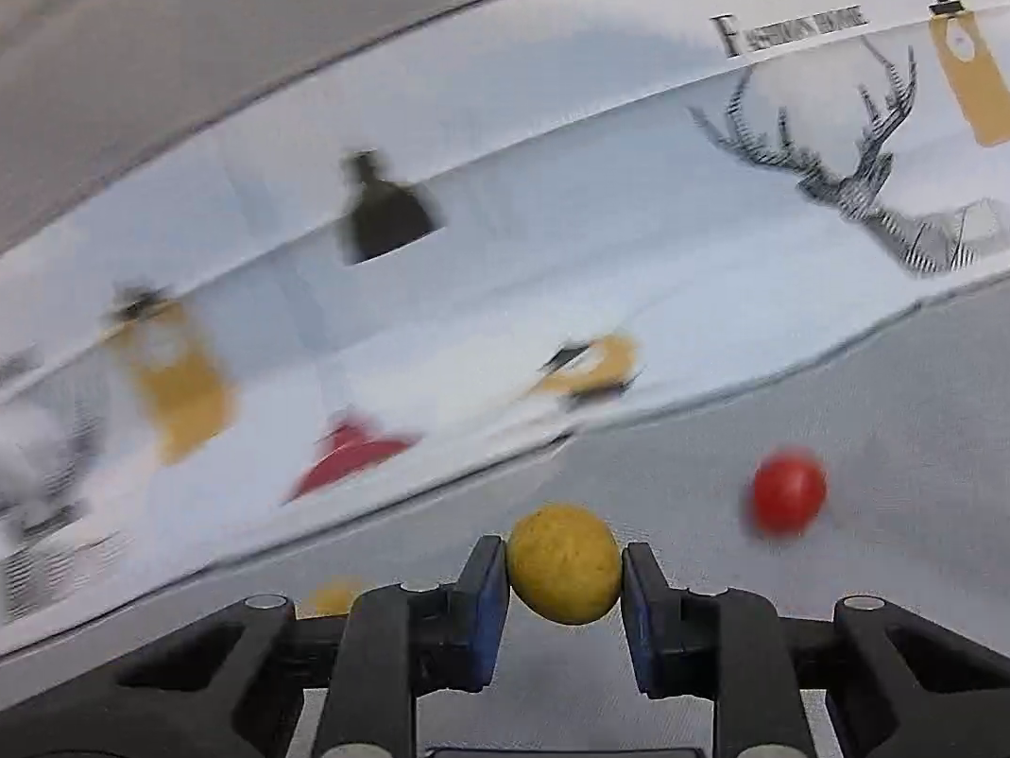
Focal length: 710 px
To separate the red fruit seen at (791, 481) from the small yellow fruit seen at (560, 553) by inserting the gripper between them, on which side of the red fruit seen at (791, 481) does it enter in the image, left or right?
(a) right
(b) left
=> b
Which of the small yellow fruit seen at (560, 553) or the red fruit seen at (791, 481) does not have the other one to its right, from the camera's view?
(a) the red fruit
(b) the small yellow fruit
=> a
